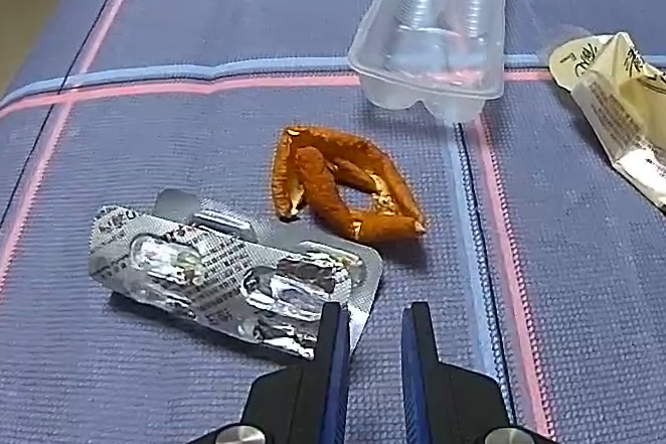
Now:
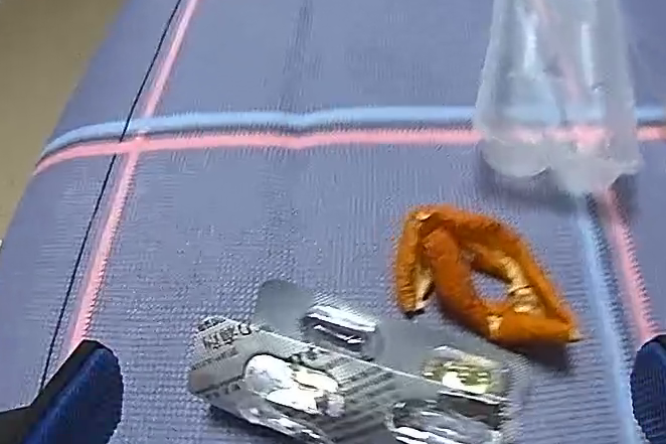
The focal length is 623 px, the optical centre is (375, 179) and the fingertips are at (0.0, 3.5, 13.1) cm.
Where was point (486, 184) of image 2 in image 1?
[368, 118]
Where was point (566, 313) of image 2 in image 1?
[423, 218]
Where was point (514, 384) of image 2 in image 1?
[369, 274]
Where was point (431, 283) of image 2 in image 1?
[304, 193]
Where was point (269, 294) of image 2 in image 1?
[165, 200]
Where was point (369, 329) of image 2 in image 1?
[245, 227]
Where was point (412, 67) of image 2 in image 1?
[322, 26]
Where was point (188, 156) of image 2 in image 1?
[115, 102]
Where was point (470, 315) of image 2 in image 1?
[333, 217]
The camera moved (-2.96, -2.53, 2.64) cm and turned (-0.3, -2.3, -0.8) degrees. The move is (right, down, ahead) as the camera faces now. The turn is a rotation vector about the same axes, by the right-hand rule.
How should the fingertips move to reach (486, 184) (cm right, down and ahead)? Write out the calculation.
Match in image 1: (368, 118)
Lens distortion: small
Without the rotation = (368, 118) rotated by (0.3, 2.3, 0.8) degrees = (394, 115)
Shift in x = 394 - 486 = -92 px
Pixels from centre = 394 - 375 = 19 px
Depth = (focal length * move right - pixels from centre * move ahead) / shift = (623 * (-2.96) - 19 * 2.64) / (-92) = (-1844.08 - 50.16) / (-92) = -1894.24 / (-92) = 20.6 cm
Right of the camera = (x - centre x) * depth / focal length = (486 - 375) * 20.6 / 623 = 3.7 cm
Down from the camera = (y - centre y) * depth / focal length = (184 - 179) * 20.6 / 623 = 0.2 cm
Offset = (right, down, depth) - fingertips = (3.7, 0.2, 20.6) - (0.0, 3.5, 13.1) = (3.7, -3.3, 7.5) cm
Between the fingers? no
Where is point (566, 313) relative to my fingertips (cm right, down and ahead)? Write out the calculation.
Match in image 1: (423, 218)
Lens distortion: too large to triangulate
Depth by eye: about 15.0 cm
Right of the camera: about 4.8 cm
Down from the camera: about 3.4 cm
Offset = (right, down, depth) - fingertips = (4.8, 3.4, 15.0) - (0.0, 3.5, 13.1) = (4.8, -0.1, 1.9) cm
Between the fingers? no
